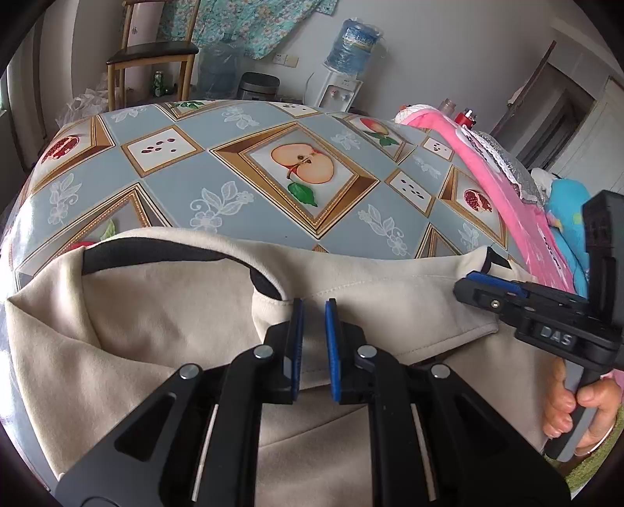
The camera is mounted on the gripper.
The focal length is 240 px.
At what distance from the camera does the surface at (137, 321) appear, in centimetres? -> about 9.2 cm
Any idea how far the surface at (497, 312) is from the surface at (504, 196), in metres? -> about 0.399 m
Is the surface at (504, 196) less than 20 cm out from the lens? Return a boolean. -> false
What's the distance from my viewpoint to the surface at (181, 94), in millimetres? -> about 798 mm
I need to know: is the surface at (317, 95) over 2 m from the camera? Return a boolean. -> false
